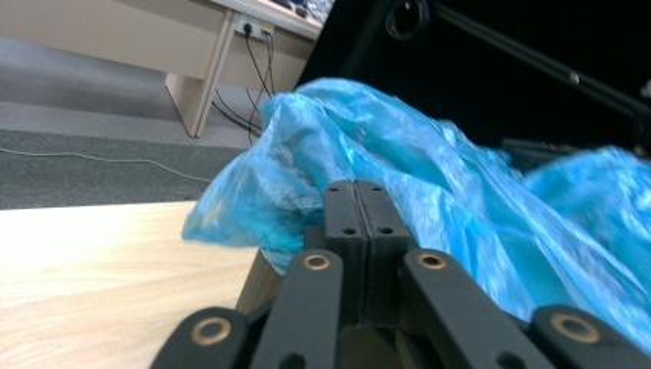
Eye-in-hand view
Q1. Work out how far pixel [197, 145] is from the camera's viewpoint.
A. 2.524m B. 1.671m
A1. B

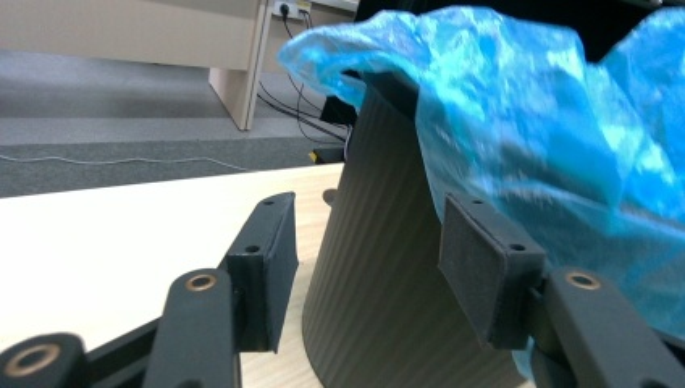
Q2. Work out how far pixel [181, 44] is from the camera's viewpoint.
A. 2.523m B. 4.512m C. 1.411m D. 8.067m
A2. C

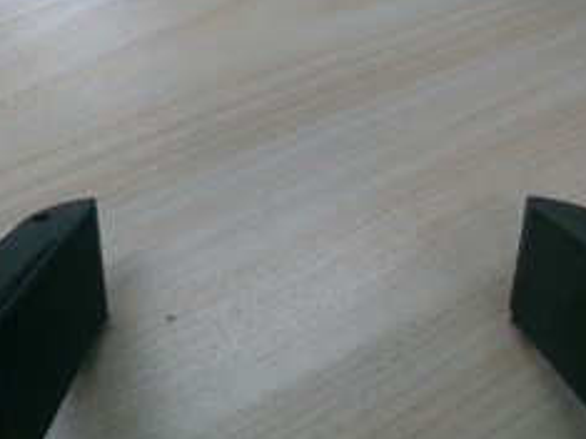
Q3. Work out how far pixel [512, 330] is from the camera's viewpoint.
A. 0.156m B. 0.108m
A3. B

